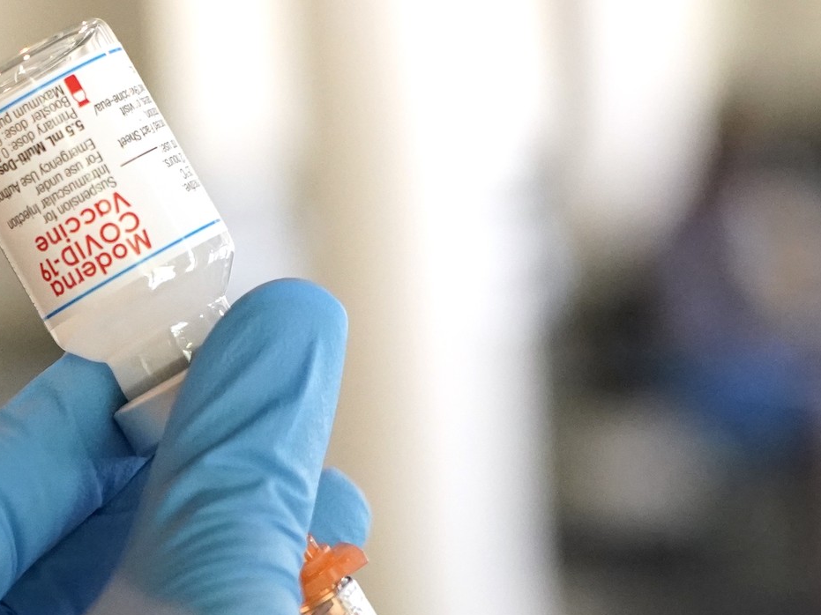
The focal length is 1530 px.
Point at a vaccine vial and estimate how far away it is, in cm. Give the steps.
Position in the image: (94, 210)
Edges: (21, 52), (175, 389)
Apparent size = sqrt((175 - 21)^2 + (389 - 52)^2) = 371 px
True size ≈ 4.3 cm
Depth = focal length * true size / apparent size = 1530 * 4.3 / 371 = 17.7 cm
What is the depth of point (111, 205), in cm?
17.5
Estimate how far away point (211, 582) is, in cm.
17.7
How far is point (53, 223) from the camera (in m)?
0.175
